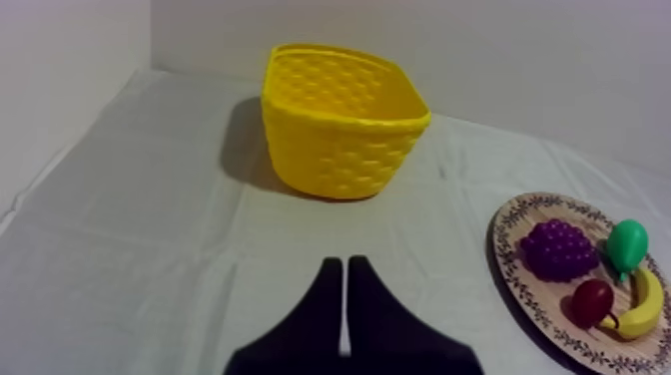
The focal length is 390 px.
- distance camera to the spot at (319, 176) (centimetres): 42.2
- range to the spot at (431, 309) (centimetres): 35.1
- which nearer the spot at (551, 214) vs the spot at (18, 288): spot at (18, 288)
- distant one of the spot at (125, 306), the spot at (545, 260): spot at (545, 260)
- depth of the spot at (89, 76) (centimetres): 45.9
- measured distance the spot at (18, 288) to the spot at (319, 176) (centimetres): 34.0
